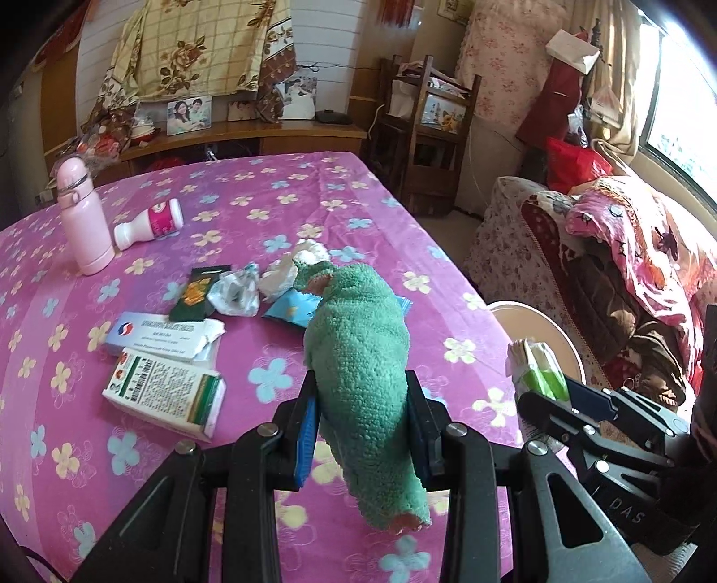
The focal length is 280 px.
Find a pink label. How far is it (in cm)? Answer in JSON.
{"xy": [160, 213], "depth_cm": 29.5}
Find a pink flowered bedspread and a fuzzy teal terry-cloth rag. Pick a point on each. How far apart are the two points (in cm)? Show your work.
Pink flowered bedspread: pixel (285, 201), depth: about 43.9 cm
Fuzzy teal terry-cloth rag: pixel (357, 343), depth: about 10.4 cm
Difference across the image: about 23.3 cm
Depth difference = 43.9 - 10.4 = 33.5 cm
Distance = sqrt(difference across the image^2 + depth difference^2) = sqrt(23.3^2 + 33.5^2) = 40.8 cm
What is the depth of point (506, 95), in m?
1.06
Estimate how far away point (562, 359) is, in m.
0.44
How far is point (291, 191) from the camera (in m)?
0.47
